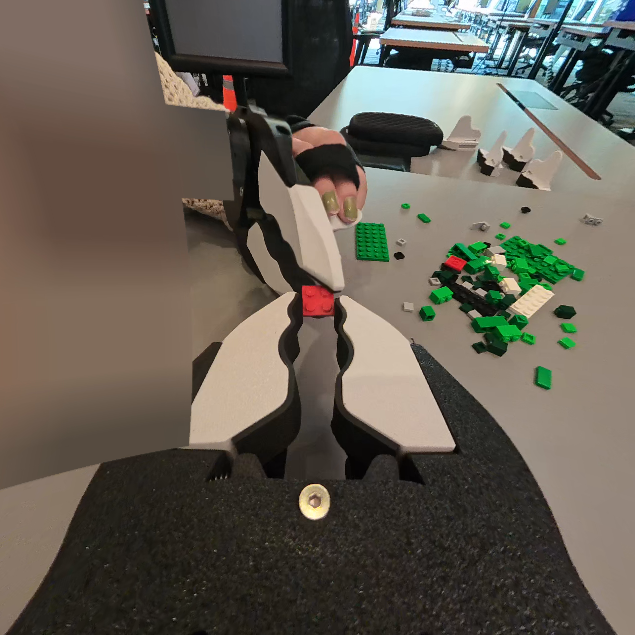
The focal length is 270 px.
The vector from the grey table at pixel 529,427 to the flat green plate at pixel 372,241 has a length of 8.0 inches.
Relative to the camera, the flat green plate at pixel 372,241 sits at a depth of 11.1 inches.
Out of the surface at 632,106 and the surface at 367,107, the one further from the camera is the surface at 632,106.
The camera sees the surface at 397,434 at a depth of 2.6 inches.
